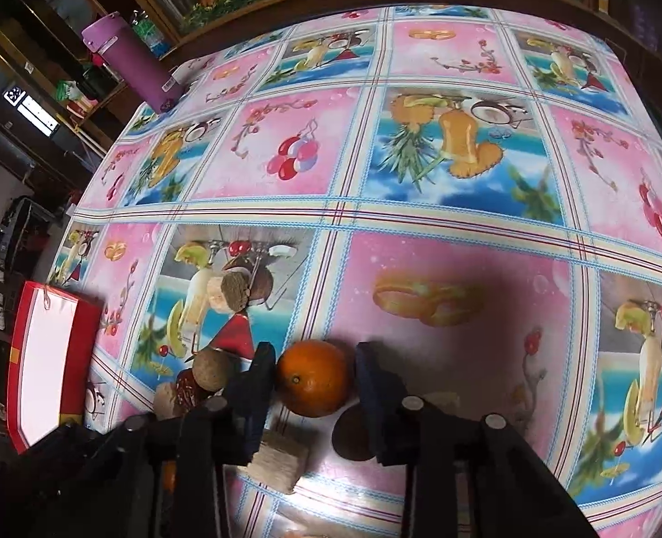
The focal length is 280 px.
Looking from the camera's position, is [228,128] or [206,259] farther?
[228,128]

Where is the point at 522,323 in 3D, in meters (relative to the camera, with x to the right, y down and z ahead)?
(0.090, 0.024, 0.108)

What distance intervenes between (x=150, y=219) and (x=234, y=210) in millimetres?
104

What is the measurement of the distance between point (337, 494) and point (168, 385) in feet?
0.359

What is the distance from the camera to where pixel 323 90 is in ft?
0.713

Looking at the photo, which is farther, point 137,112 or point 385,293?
point 137,112

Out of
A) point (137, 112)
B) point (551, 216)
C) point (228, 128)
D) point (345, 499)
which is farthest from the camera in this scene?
point (137, 112)

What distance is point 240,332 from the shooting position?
0.147m

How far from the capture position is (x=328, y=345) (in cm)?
11.2

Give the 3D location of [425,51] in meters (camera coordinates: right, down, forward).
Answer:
(0.098, -0.217, 0.208)

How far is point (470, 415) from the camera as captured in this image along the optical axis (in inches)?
3.95

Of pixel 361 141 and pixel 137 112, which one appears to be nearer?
pixel 361 141

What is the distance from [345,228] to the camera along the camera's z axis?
15.3 centimetres

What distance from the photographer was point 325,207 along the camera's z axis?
16.2cm

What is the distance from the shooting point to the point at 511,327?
0.357 feet

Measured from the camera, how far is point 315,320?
0.138 meters

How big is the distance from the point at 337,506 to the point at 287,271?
127 millimetres

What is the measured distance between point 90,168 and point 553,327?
417.9 centimetres

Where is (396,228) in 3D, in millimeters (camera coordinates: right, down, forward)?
(34, -21, 144)

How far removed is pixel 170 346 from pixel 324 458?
0.120m

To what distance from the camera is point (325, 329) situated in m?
0.135

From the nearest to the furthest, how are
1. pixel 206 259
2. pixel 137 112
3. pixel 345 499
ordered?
pixel 345 499, pixel 206 259, pixel 137 112

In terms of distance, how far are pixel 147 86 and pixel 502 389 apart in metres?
0.527
